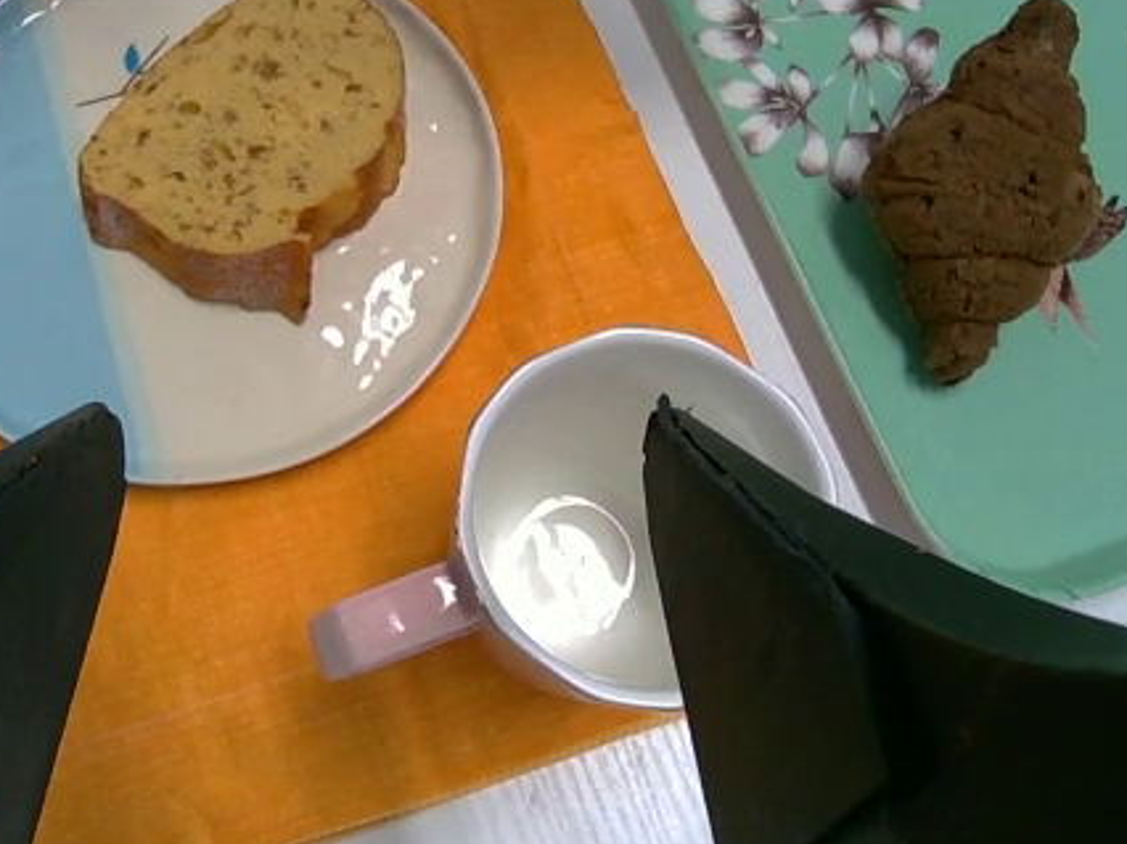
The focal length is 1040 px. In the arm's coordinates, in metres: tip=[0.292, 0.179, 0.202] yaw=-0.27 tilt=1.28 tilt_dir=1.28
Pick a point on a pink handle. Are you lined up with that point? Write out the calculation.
Pink handle: at (416, 612)
Spot straight below the gripper: (366, 596)
Gap right in the image ~ 0.010 m
Gap up in the image ~ -0.015 m
Image right, in the arm's axes = (cos(yaw), sin(yaw)) = (cos(-0.27), sin(-0.27)) = (0.964, -0.267)
Image up, in the arm's axes = (-sin(yaw), cos(yaw)) = (0.267, 0.964)
Move = gap right * image right + gap up * image up = 0.010 * (0.964, -0.267) + (-0.015) * (0.267, 0.964) = (0.006, -0.017) m
Target = tip + move = (0.292, 0.179) + (0.006, -0.017) = (0.298, 0.162) m
Distance to move = sqrt(0.006**2 + (-0.017)**2) = 0.018 m
Lined up (within 0.02 m)? 0.018 < 0.02, so yes
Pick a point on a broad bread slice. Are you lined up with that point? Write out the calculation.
Broad bread slice: at (252, 144)
Spot straight below the gripper: (366, 596)
Gap right in the image ~ -0.041 m
Gap up in the image ~ 0.138 m
Image right, in the arm's axes = (cos(yaw), sin(yaw)) = (cos(-0.27), sin(-0.27)) = (0.964, -0.267)
Image up, in the arm's axes = (-sin(yaw), cos(yaw)) = (0.267, 0.964)
Move = gap right * image right + gap up * image up = -0.041 * (0.964, -0.267) + 0.138 * (0.267, 0.964) = (-0.003, 0.144) m
Target = tip + move = (0.292, 0.179) + (-0.003, 0.144) = (0.289, 0.323) m
Distance to move = sqrt((-0.003)**2 + 0.144**2) = 0.144 m
Lined up (within 0.02 m)? 0.144 >= 0.02, so no
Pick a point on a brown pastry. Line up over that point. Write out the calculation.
Brown pastry: at (982, 189)
Spot straight below the gripper: (366, 596)
Gap right in the image ~ 0.190 m
Gap up in the image ~ 0.121 m
Image right, in the arm's axes = (cos(yaw), sin(yaw)) = (cos(-0.27), sin(-0.27)) = (0.964, -0.267)
Image up, in the arm's axes = (-sin(yaw), cos(yaw)) = (0.267, 0.964)
Move = gap right * image right + gap up * image up = 0.190 * (0.964, -0.267) + 0.121 * (0.267, 0.964) = (0.215, 0.066) m
Target = tip + move = (0.292, 0.179) + (0.215, 0.066) = (0.507, 0.245) m
Distance to move = sqrt(0.215**2 + 0.066**2) = 0.225 m
Lined up to begin with (within 0.02 m)? 0.225 >= 0.02, so no
